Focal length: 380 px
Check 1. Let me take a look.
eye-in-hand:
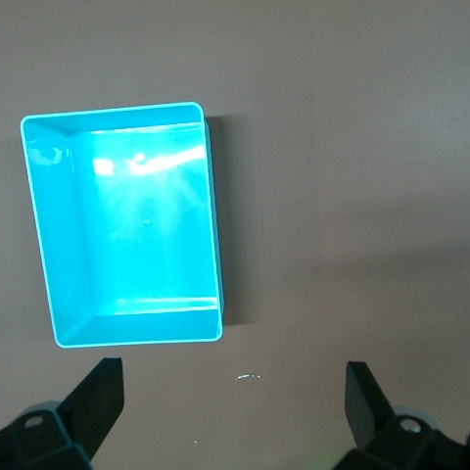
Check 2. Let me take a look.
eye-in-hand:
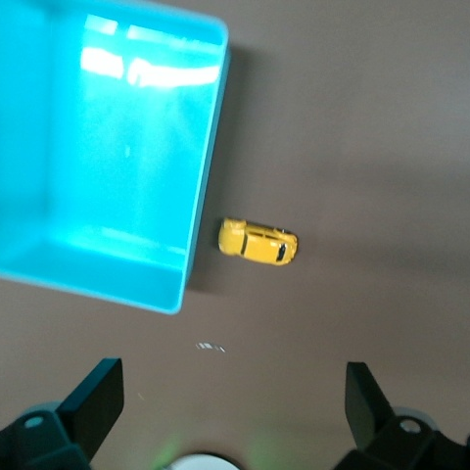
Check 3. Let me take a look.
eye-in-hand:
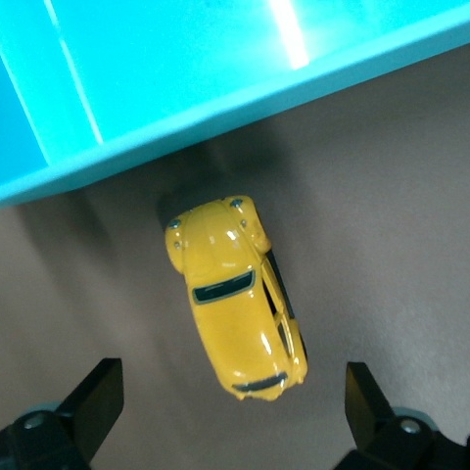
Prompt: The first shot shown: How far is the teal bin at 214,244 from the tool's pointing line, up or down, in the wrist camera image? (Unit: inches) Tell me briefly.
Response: That's 0.9 inches up, gripper frame.

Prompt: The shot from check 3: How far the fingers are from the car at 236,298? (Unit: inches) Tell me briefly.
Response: Distance is 1.4 inches.

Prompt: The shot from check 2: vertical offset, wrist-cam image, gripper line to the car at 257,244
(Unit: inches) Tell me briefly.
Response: I'd say 1.0 inches up.

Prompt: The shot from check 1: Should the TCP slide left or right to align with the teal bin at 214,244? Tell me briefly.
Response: Confirmed: left.

